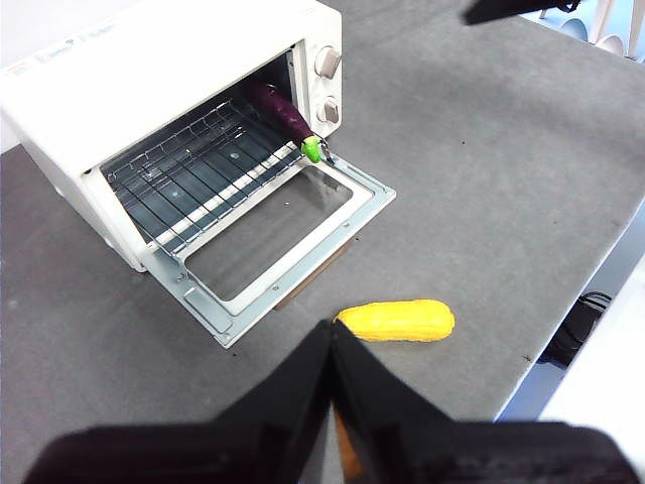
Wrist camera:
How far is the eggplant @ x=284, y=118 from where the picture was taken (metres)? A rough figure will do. Estimated at 0.58 metres.
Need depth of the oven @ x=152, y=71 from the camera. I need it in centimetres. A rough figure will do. About 49 centimetres from the camera.
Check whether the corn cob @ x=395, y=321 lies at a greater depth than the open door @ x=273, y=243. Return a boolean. false
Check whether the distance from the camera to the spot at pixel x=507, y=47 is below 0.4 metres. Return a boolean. false
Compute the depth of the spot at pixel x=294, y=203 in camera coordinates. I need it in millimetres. It's 646 millimetres away.
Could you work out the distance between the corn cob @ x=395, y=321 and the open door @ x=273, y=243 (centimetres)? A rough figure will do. 20 centimetres or so.
